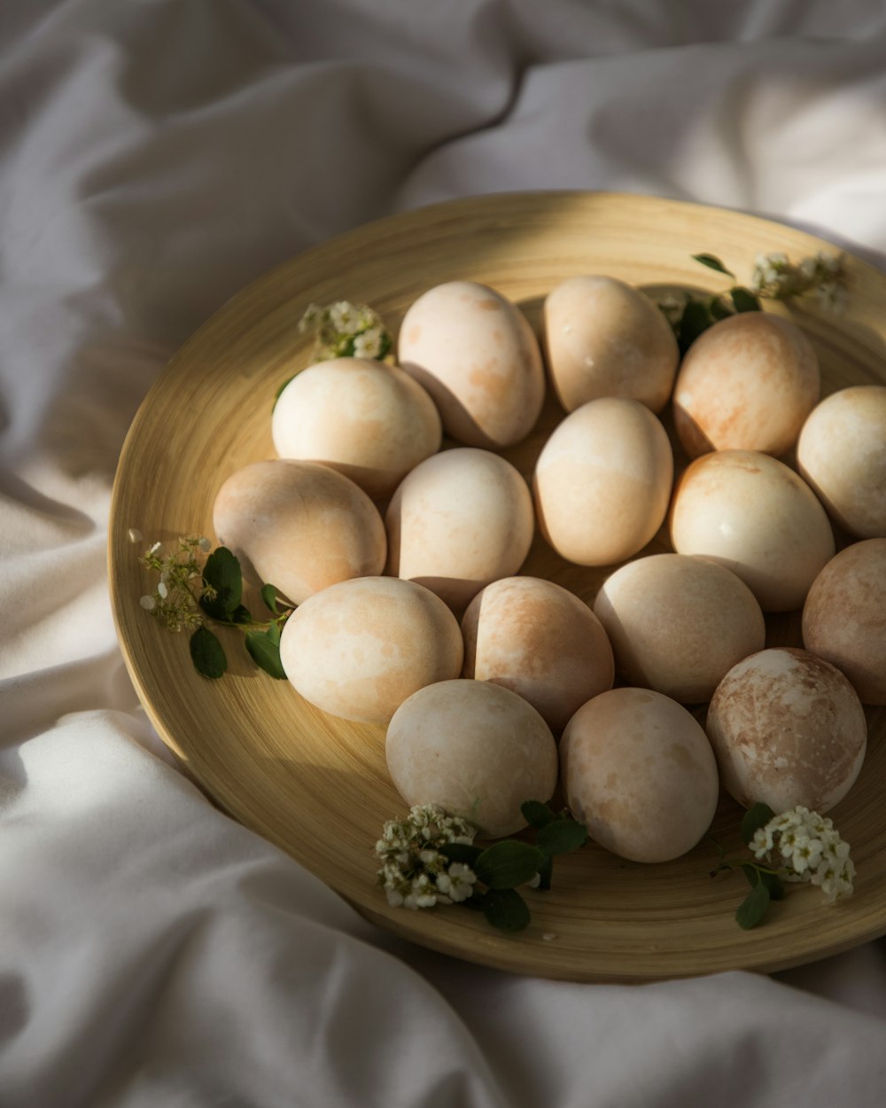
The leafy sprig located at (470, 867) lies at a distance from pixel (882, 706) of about 15.7 centimetres.
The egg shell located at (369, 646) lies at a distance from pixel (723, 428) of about 16.4 centimetres.
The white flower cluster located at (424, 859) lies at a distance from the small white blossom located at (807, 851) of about 11.4 centimetres.
